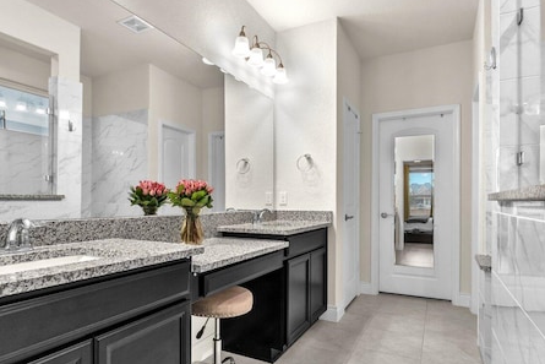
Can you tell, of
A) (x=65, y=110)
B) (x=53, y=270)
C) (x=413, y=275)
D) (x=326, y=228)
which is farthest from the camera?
(x=413, y=275)

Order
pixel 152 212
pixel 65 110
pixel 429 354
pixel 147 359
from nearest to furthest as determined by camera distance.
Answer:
pixel 147 359, pixel 65 110, pixel 152 212, pixel 429 354

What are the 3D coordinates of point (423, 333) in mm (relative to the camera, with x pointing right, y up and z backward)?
(1229, -1249, -2769)

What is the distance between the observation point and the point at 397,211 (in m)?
3.94

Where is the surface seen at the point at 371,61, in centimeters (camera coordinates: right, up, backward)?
(115, 138, -418)

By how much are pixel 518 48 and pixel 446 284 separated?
2723 millimetres

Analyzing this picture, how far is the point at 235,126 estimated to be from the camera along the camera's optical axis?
2.86m

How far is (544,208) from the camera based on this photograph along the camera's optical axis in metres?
0.92

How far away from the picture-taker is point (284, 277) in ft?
7.66

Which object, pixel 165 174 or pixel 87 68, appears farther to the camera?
pixel 165 174

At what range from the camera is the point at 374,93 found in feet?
13.5

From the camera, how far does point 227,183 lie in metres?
2.76

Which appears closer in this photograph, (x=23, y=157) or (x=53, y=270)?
(x=53, y=270)

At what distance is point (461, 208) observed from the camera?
3.62m

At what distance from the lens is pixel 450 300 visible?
365cm

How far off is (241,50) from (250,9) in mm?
559

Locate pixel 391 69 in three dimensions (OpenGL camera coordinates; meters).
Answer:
(1.34, 1.26, -4.06)

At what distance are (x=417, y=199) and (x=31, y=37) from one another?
3.64 meters

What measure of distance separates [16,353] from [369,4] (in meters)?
3.33

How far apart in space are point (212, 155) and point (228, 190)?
1.14 ft

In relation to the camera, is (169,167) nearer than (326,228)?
Yes

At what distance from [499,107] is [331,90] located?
1678 millimetres

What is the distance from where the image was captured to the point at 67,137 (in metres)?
1.53
